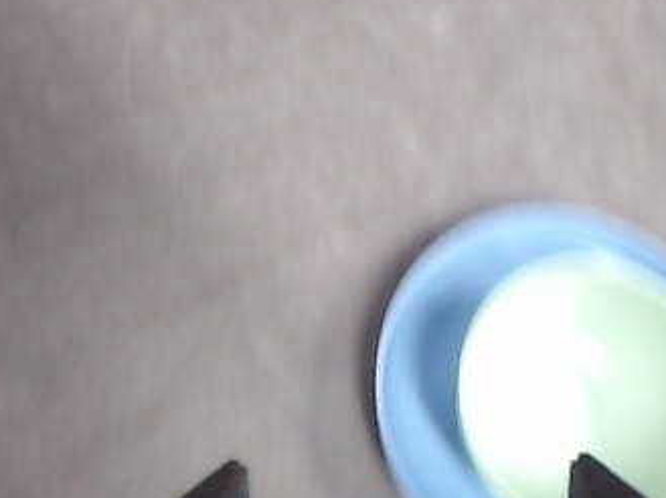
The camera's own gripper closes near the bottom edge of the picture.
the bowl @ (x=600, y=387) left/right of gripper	right
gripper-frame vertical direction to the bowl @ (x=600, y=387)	down
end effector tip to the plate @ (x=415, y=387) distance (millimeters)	335
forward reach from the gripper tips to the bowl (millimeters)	325
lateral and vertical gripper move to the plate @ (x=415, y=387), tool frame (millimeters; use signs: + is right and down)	[1, 146]
